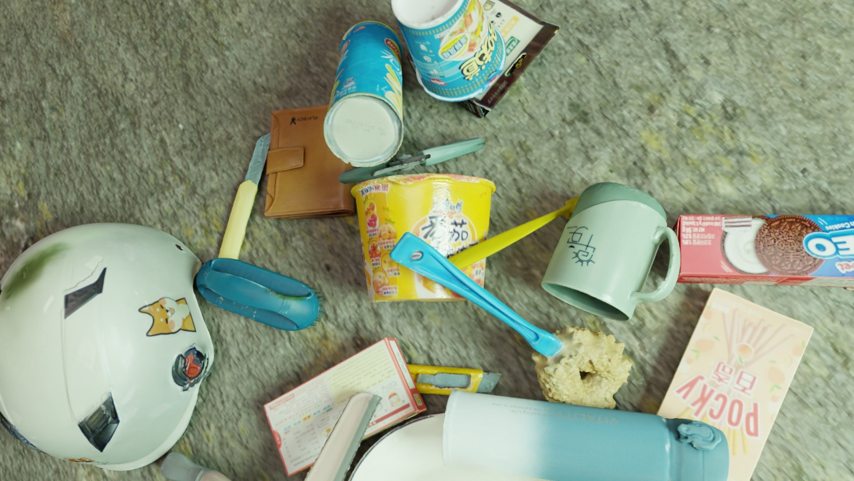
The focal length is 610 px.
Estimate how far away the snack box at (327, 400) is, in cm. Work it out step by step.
Opposite edges: (274, 442), (410, 373)
Physical size parallel to the image plane: about 15.0 cm
Apparent size = sqrt((410 - 274)^2 + (442 - 373)^2) = 153 px
Distance = focal length * physical size / apparent size = 610 * 15.0 / 153 = 59.8 cm
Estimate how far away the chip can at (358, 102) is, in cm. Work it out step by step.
Opposite edges: (364, 21), (363, 167)
Physical size parallel to the image plane: about 14.4 cm
Apparent size = sqrt((364 - 363)^2 + (167 - 21)^2) = 146 px
Distance = focal length * physical size / apparent size = 610 * 14.4 / 146 = 60.2 cm
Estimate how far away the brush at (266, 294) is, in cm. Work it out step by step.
Opposite edges: (198, 271), (322, 314)
Physical size parallel to the image plane: about 13.8 cm
Apparent size = sqrt((322 - 198)^2 + (314 - 271)^2) = 131 px
Distance = focal length * physical size / apparent size = 610 * 13.8 / 131 = 64.3 cm
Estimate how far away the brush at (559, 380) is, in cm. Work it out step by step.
Opposite edges: (390, 257), (626, 377)
Physical size parallel to the image plane: about 22.3 cm
Apparent size = sqrt((626 - 390)^2 + (377 - 257)^2) = 265 px
Distance = focal length * physical size / apparent size = 610 * 22.3 / 265 = 51.3 cm
